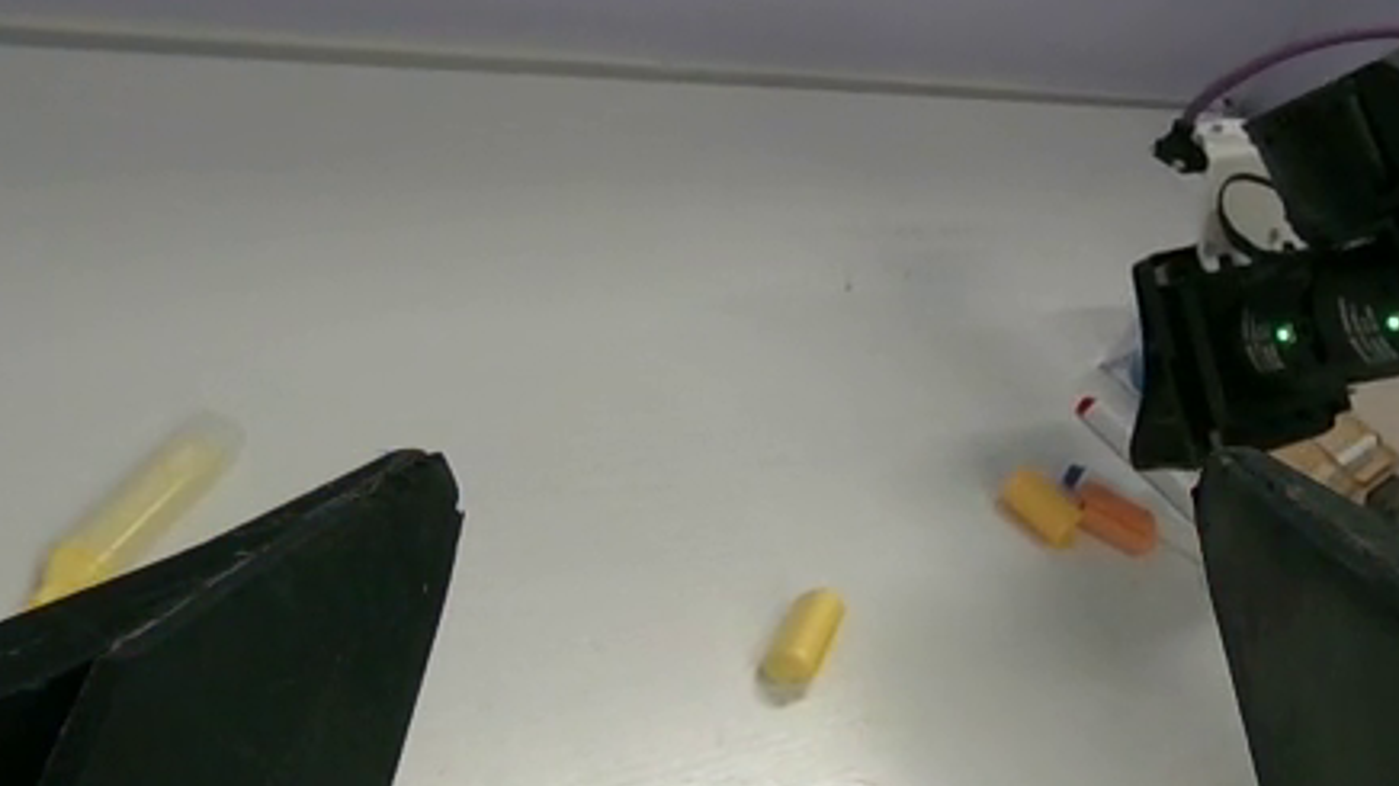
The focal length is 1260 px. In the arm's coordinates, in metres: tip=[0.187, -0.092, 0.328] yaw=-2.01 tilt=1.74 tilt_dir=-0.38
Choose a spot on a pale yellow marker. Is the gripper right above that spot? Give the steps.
Pale yellow marker: at (181, 469)
Spot straight below the gripper: below the picture
Error right in the picture ≈ -0.161 m
Error up in the picture ≈ 0.222 m
Picture right, in the arm's axes = (cos(yaw), sin(yaw)) = (cos(-2.01), sin(-2.01)) = (-0.425, -0.905)
Picture up, in the arm's axes = (-sin(yaw), cos(yaw)) = (0.905, -0.425)
Move = error right × picture right + error up × picture up = -0.161 × (-0.425, -0.905) + 0.222 × (0.905, -0.425) = (0.269, 0.051) m
New position = tip + move = (0.187, -0.092) + (0.269, 0.051) = (0.456, -0.041) m
Distance to move = √(0.269² + 0.051²) = 0.274 m
Lined up (within 0.02 m)? 0.274 ≥ 0.02, so no
